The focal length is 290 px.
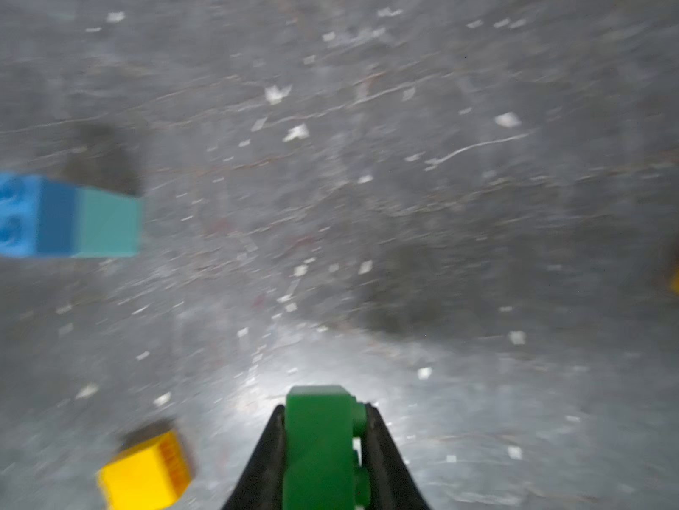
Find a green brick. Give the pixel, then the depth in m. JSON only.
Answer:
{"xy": [319, 441], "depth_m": 0.070}

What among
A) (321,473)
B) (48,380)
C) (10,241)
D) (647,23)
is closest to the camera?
(321,473)

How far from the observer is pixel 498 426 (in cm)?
15.5

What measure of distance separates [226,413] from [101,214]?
0.123m

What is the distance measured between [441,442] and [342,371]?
0.211ft

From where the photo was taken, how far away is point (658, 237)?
0.490ft

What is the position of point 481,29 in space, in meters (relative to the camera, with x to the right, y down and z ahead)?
(0.075, -0.110, 0.153)

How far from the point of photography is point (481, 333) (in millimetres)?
155

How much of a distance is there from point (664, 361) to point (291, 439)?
0.194 m

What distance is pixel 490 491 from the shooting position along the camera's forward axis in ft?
0.511

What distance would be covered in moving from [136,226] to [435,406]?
19.6cm

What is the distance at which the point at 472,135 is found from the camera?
0.154 meters

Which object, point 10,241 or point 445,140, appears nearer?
point 10,241

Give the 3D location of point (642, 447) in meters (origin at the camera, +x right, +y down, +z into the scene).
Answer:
(0.155, 0.092, 0.151)

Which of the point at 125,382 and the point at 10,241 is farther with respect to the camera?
the point at 125,382

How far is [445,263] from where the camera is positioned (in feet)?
0.509

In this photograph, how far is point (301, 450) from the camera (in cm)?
6.9

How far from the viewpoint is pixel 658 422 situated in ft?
0.494
